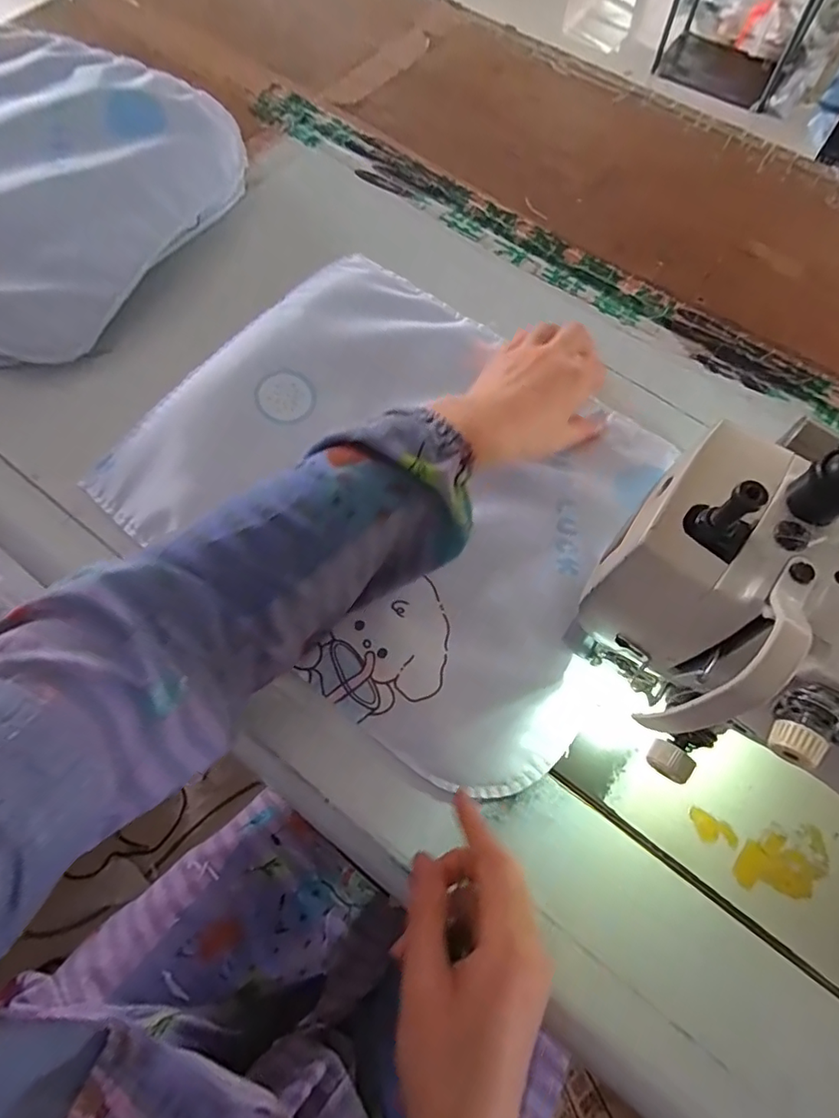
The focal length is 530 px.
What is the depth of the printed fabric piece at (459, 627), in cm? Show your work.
Endpoints: (146, 411), (566, 752)
Physical size ≈ 41.0 cm
Size in the image = √((566 − 146)² + (752 − 411)²) = 541 px
Distance = focal length × physical size / size in the image = 530 × 41.0 / 541 = 40.2 cm
